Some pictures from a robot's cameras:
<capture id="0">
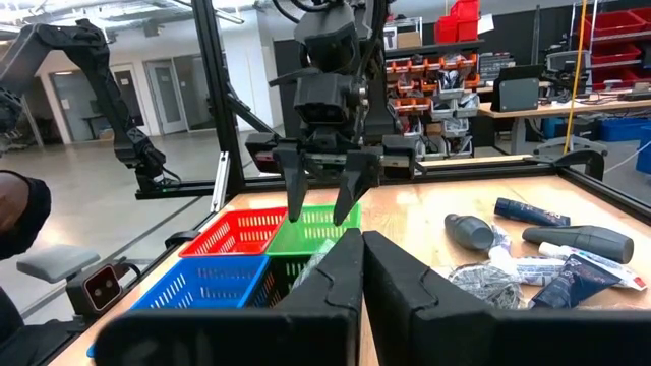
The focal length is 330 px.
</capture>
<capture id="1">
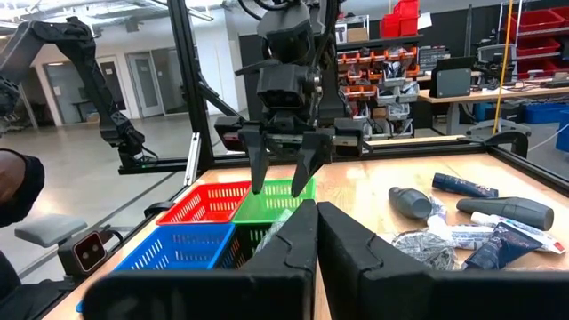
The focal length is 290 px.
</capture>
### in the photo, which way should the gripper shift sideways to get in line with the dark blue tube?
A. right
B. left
A. right

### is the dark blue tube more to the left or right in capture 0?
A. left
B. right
B. right

